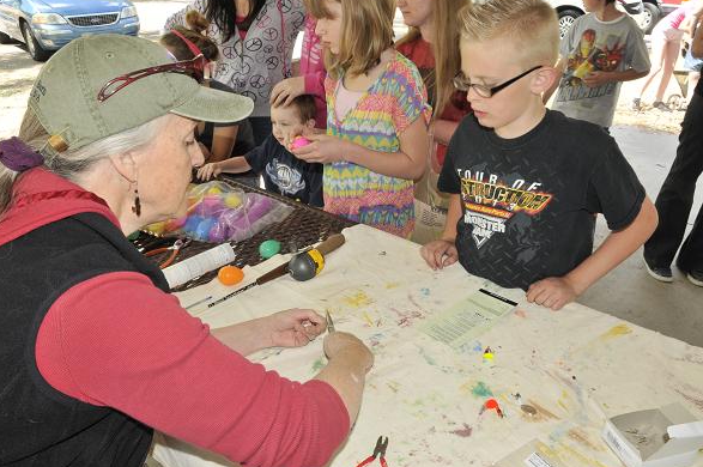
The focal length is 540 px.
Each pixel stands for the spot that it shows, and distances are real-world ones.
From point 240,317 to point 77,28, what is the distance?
6708 mm

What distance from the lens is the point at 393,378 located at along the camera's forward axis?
1188mm

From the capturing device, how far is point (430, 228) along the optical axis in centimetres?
262

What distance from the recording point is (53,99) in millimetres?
923

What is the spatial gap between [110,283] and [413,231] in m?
1.82

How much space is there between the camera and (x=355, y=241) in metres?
1.74

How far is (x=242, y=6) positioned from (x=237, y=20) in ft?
0.27

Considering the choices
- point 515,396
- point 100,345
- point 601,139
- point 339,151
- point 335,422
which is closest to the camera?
point 100,345

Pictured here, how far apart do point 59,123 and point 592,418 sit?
3.76ft

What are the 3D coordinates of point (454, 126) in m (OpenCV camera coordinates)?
(0.45, -0.46, 2.34)

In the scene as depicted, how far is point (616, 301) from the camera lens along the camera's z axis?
3.15m

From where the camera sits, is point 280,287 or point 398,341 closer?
point 398,341

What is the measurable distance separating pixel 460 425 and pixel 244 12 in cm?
264

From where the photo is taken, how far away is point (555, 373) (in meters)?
1.20

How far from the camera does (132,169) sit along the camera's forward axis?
0.99 metres

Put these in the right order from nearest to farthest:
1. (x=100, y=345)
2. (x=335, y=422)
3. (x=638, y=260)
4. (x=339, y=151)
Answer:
(x=100, y=345), (x=335, y=422), (x=339, y=151), (x=638, y=260)

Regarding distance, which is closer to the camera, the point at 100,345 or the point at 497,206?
the point at 100,345

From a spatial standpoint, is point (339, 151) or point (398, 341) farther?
point (339, 151)

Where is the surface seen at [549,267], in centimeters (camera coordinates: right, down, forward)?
(58, 10, 157)

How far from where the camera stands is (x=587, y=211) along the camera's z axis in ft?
5.16

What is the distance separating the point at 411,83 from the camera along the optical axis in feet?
6.44

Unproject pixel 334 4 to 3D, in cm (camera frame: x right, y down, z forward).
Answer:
(-6, -81, 190)

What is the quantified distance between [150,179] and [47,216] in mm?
214
